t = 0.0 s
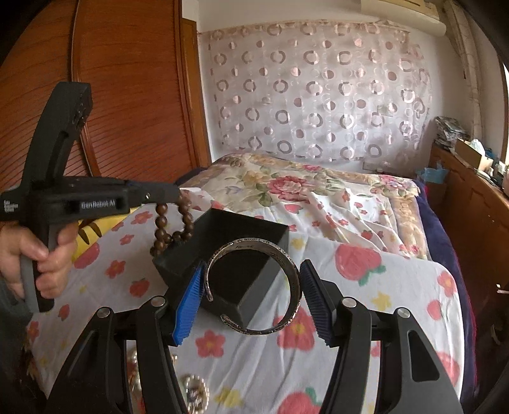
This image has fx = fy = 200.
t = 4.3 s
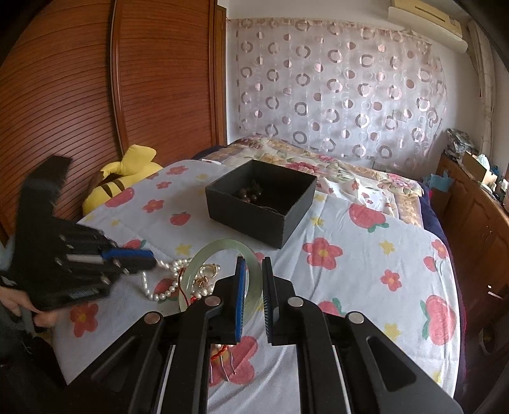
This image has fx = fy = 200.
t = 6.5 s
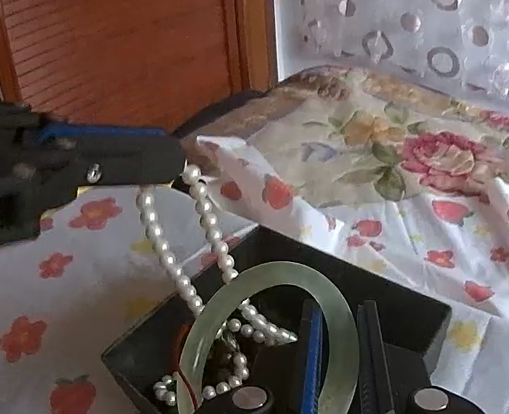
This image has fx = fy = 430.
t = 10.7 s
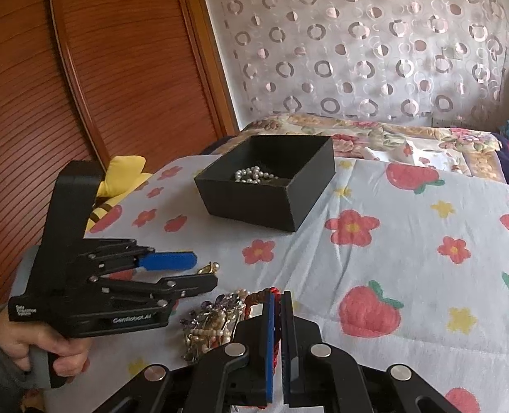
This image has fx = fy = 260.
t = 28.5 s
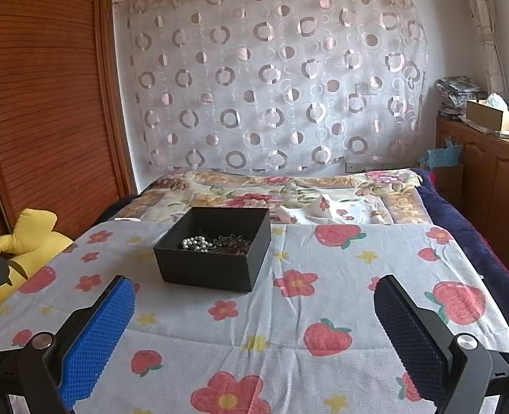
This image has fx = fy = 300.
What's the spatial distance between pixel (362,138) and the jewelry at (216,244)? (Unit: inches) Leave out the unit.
74.0
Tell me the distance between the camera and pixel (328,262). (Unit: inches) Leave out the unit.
15.4
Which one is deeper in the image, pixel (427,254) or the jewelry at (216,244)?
jewelry at (216,244)
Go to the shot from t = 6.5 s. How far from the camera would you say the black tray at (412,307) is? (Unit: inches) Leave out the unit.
7.8
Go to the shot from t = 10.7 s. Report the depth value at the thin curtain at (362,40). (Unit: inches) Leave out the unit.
57.9
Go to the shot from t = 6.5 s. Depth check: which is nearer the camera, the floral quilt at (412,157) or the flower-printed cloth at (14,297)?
flower-printed cloth
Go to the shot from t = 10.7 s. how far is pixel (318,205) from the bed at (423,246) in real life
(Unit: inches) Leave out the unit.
5.0
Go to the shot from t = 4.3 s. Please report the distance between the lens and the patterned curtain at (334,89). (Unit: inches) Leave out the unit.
58.6
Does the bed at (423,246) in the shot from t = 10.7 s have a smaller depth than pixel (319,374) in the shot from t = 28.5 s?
Yes.
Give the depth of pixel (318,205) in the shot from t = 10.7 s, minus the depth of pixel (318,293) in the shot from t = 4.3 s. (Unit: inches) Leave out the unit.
3.4
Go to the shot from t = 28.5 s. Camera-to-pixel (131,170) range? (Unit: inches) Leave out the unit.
92.0
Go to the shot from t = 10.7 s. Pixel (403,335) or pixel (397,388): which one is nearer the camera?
pixel (397,388)
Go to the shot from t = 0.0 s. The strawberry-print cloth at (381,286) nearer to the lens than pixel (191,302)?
No.
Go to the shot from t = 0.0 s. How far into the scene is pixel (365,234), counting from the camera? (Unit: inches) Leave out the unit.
25.6
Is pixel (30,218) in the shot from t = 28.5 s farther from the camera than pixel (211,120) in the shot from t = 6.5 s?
No.
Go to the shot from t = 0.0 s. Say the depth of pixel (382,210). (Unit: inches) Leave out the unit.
30.5
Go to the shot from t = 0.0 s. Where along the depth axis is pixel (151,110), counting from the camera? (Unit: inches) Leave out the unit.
33.2
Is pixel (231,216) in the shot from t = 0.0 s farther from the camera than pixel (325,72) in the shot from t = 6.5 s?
No.
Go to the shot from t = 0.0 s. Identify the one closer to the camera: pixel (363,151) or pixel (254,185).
pixel (254,185)
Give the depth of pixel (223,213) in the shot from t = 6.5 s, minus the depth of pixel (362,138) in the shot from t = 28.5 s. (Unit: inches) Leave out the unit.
-65.3
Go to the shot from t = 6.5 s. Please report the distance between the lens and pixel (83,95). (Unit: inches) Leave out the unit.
35.2
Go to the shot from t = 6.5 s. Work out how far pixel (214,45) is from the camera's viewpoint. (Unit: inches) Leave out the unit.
46.2
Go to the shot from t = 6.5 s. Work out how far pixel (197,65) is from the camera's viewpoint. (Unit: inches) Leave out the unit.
45.2
